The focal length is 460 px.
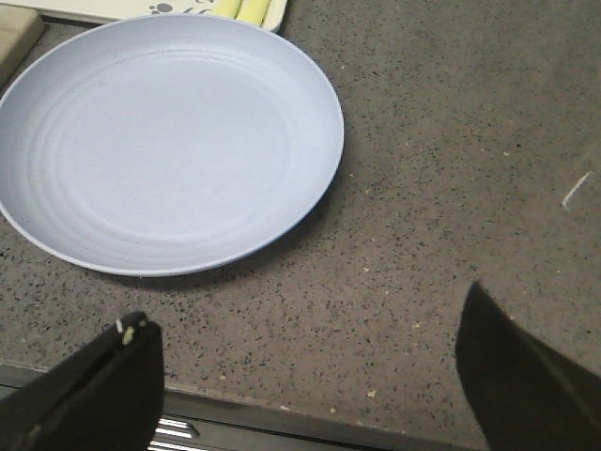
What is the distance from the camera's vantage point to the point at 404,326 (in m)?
0.269

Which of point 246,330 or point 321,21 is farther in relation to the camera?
point 321,21

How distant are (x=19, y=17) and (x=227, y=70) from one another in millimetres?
176

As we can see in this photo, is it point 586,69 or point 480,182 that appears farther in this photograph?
point 586,69

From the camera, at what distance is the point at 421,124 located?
1.181ft

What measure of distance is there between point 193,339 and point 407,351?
12.0 cm

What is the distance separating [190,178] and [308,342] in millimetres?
137

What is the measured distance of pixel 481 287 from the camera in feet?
0.926

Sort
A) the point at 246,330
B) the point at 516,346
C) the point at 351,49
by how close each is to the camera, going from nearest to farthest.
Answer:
the point at 516,346, the point at 246,330, the point at 351,49

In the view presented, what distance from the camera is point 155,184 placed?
0.312m

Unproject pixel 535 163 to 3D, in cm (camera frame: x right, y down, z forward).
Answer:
(17.6, -3.7, 34.4)

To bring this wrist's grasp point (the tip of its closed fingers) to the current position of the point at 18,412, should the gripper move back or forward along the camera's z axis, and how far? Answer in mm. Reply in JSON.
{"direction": "back", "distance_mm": 44}

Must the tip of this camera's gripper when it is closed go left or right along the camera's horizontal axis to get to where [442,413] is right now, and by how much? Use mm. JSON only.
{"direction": "right", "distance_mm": 73}

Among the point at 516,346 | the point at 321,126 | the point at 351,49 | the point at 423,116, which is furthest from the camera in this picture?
the point at 351,49

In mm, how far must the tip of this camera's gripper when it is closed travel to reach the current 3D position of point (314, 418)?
144

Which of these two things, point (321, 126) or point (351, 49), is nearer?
point (321, 126)

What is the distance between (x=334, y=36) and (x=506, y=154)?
0.592 feet

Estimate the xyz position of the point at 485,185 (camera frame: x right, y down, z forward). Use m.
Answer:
(0.133, -0.021, 0.330)

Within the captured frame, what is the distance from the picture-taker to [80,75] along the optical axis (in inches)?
13.68

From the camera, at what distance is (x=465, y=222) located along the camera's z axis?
0.312 m

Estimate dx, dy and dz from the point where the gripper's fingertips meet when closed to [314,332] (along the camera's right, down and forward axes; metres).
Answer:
(0.007, 0.035, 0.148)

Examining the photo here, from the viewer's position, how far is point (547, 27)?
1.439 feet

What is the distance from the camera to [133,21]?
0.359m

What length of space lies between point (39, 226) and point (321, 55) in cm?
25.7

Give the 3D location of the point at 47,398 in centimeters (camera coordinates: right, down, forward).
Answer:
(-4.1, 3.0, 7.6)

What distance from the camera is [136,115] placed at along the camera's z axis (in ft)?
1.128

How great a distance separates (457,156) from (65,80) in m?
0.293
